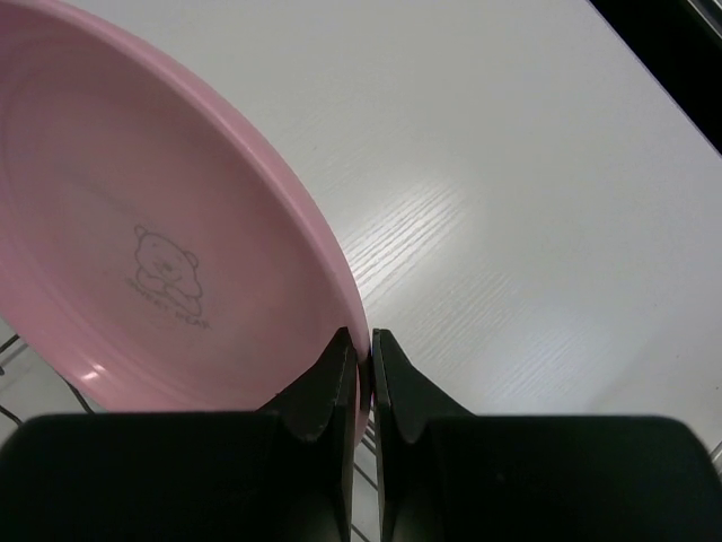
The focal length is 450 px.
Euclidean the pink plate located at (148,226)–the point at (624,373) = 0.376 meters
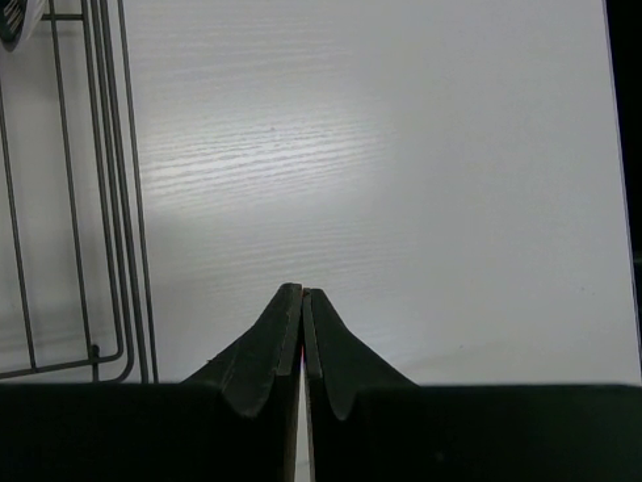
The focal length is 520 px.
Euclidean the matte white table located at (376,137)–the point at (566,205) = 0.173 meters
